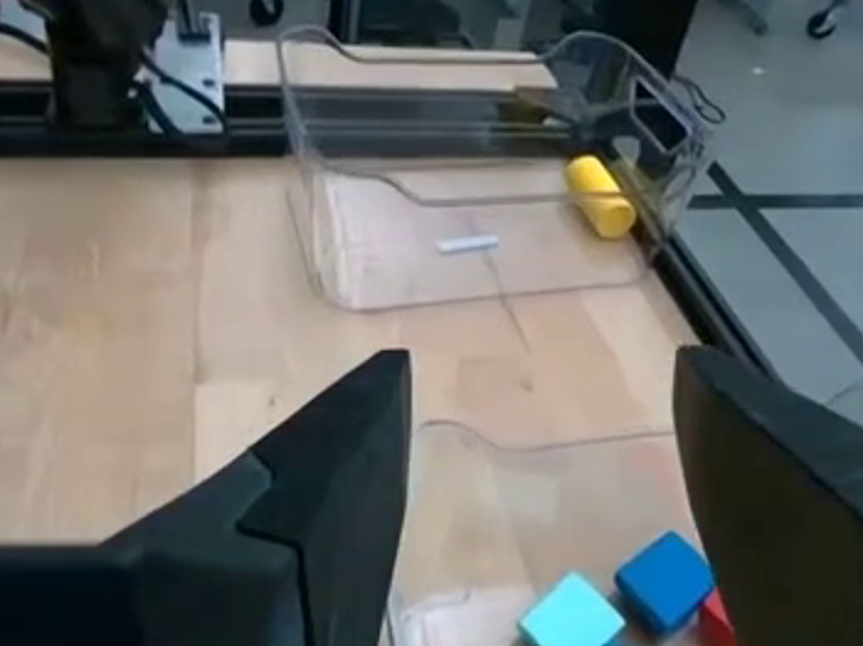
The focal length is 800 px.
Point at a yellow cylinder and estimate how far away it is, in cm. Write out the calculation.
Position in the image: (597, 193)
Edge pixels: (575, 162), (624, 235)
Size in the image = √((624 − 575)² + (235 − 162)²) = 88 px
Physical size ≈ 6.6 cm
Depth = focal length × physical size ÷ size in the image = 800 × 6.6 ÷ 88 = 60.0 cm
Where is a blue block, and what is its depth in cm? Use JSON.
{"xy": [664, 578], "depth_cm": 34.0}
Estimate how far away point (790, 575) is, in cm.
7.4
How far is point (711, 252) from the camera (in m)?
2.116
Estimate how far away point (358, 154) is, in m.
0.600
